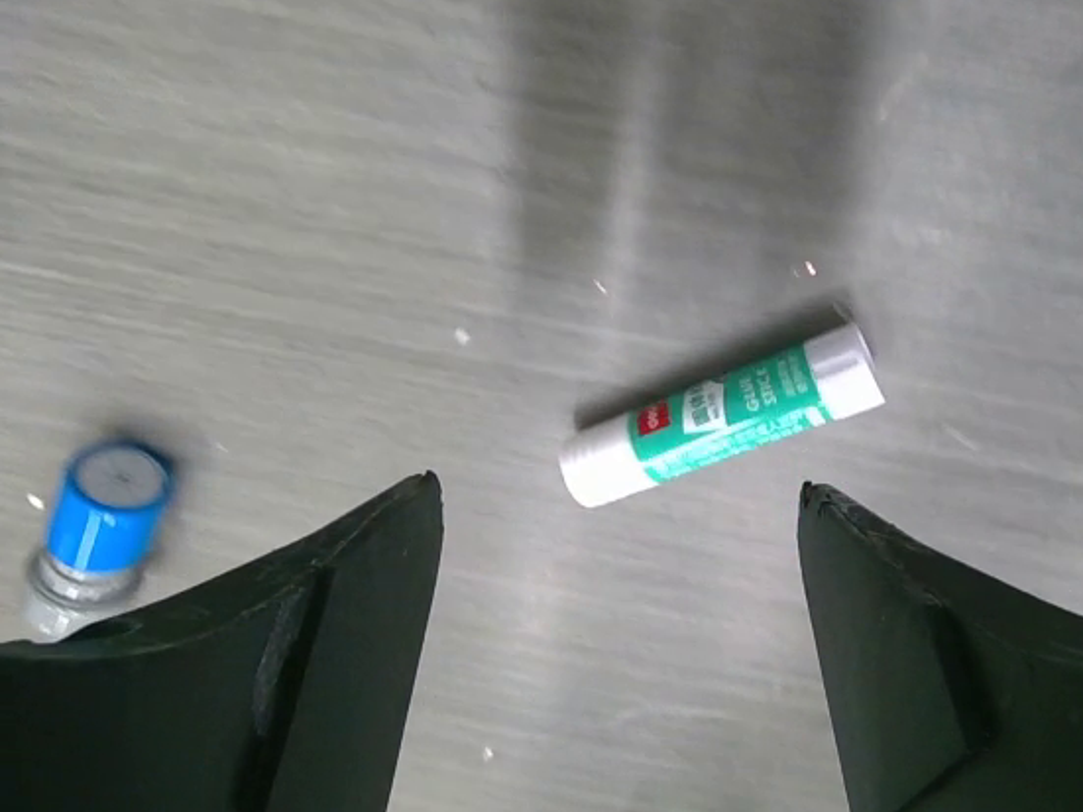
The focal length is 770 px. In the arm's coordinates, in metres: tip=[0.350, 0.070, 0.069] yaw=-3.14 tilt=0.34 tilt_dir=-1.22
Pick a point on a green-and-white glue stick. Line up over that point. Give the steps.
Green-and-white glue stick: pixel (818, 382)
Spot straight below the gripper: (647, 359)
Gap right in the picture ≈ 0.040 m
Gap up in the picture ≈ 0.005 m (measured in the arm's xy plane; from this camera angle, the point appears below the landing spot)
Picture right, in the arm's axes = (cos(yaw), sin(yaw)) = (cos(-3.14), sin(-3.14)) = (-1.000, -0.002)
Picture up, in the arm's axes = (-sin(yaw), cos(yaw)) = (0.002, -1.000)
Move = gap right · picture right + gap up · picture up = 0.040 · (-1.000, -0.002) + 0.005 · (0.002, -1.000) = (-0.040, -0.005) m
New position = tip + move = (0.350, 0.070) + (-0.040, -0.005) = (0.310, 0.065) m
Distance to move = √((-0.040)² + (-0.005)²) = 0.040 m
Already lined up (within 0.02 m)? 0.040 ≥ 0.02, so no
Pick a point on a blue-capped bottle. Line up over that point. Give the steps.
Blue-capped bottle: pixel (111, 506)
Spot straight below the gripper: (647, 359)
Gap right in the picture ≈ -0.150 m
Gap up in the picture ≈ -0.047 m
Picture right, in the arm's axes = (cos(yaw), sin(yaw)) = (cos(-3.14), sin(-3.14)) = (-1.000, -0.002)
Picture up, in the arm's axes = (-sin(yaw), cos(yaw)) = (0.002, -1.000)
Move = gap right · picture right + gap up · picture up = -0.150 · (-1.000, -0.002) + (-0.047) · (0.002, -1.000) = (0.150, 0.047) m
New position = tip + move = (0.350, 0.070) + (0.150, 0.047) = (0.500, 0.117) m
Distance to move = √(0.150² + 0.047²) = 0.157 m
Already lined up (within 0.02 m)? 0.157 ≥ 0.02, so no
